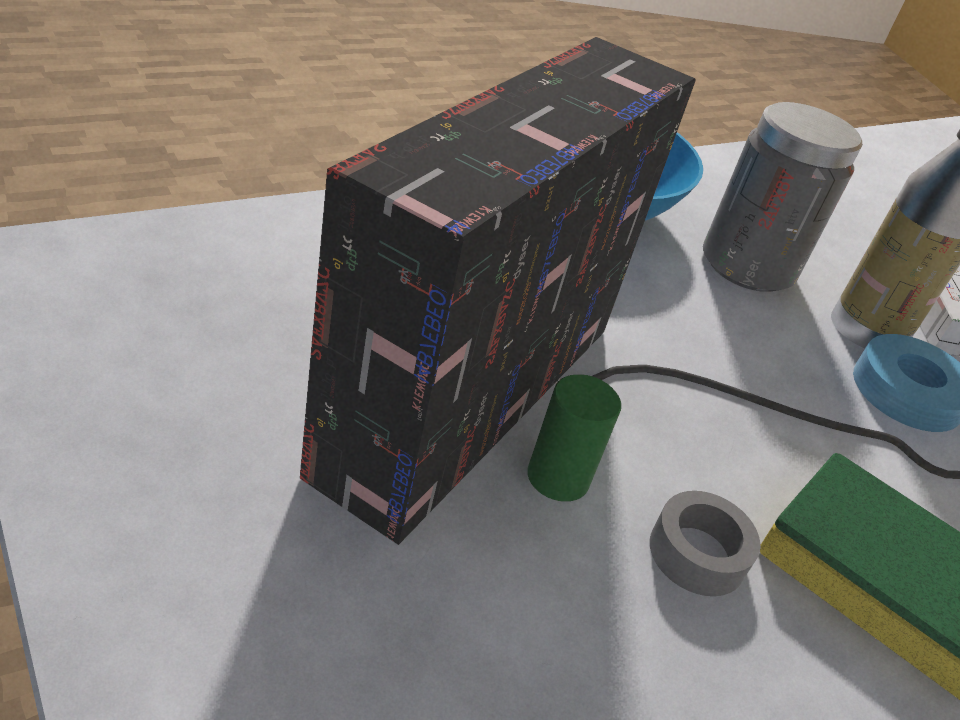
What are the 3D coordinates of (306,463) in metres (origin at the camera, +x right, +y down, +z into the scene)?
(-0.081, 0.048, 0.416)

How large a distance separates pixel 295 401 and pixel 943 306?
1.463 feet

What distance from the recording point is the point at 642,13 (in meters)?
3.903

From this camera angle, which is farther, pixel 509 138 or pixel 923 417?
pixel 923 417

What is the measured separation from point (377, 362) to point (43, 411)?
0.186 meters

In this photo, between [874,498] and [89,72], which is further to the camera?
[89,72]

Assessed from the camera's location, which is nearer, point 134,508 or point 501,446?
point 134,508

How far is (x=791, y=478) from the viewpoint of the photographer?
19.41 inches

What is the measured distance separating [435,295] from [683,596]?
0.657 ft

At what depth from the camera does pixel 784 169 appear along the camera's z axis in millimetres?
570

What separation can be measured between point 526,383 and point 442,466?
7.7 cm

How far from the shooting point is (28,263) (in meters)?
0.506

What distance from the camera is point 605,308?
0.531 meters

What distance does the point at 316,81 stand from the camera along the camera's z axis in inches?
110.00

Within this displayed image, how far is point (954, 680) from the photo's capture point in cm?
39.9

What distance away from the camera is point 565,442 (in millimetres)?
422

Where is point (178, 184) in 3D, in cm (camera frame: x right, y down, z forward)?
(-75.1, -43.7, 221.7)
